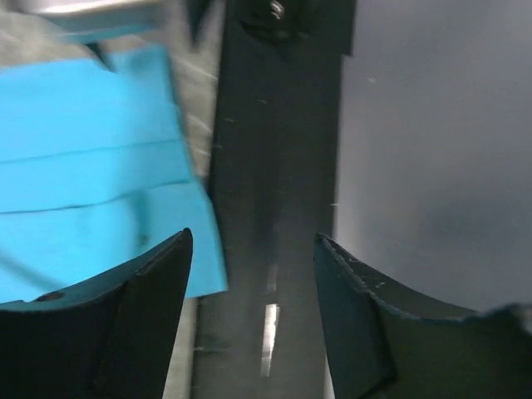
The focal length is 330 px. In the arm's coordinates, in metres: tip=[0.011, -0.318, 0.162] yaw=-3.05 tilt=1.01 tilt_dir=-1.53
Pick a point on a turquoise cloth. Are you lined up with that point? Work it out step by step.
Turquoise cloth: pixel (100, 184)
Where the gripper would land, going straight down: (246, 241)
Gap right in the image ≈ -0.133 m
Gap up in the image ≈ 0.049 m
Image right, in the arm's axes = (cos(yaw), sin(yaw)) = (cos(-3.05), sin(-3.05)) = (-0.996, -0.091)
Image up, in the arm's axes = (-sin(yaw), cos(yaw)) = (0.091, -0.996)
Move = gap right × image right + gap up × image up = -0.133 × (-0.996, -0.091) + 0.049 × (0.091, -0.996) = (0.137, -0.037) m
Target = tip + move = (0.011, -0.318) + (0.137, -0.037) = (0.148, -0.355) m
Distance to move = √(0.137² + (-0.037)²) = 0.142 m
Lined up (within 0.02 m)? 0.142 ≥ 0.02, so no
